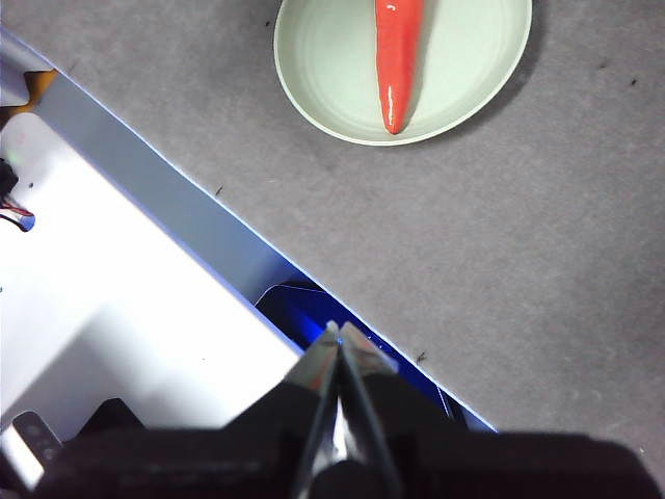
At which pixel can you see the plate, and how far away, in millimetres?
(333, 61), 397mm
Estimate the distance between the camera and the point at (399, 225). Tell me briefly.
358mm.
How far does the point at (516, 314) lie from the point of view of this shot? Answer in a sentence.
That's 325mm.
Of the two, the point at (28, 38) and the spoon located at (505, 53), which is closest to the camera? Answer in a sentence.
This image doesn't seem to have a spoon in it.
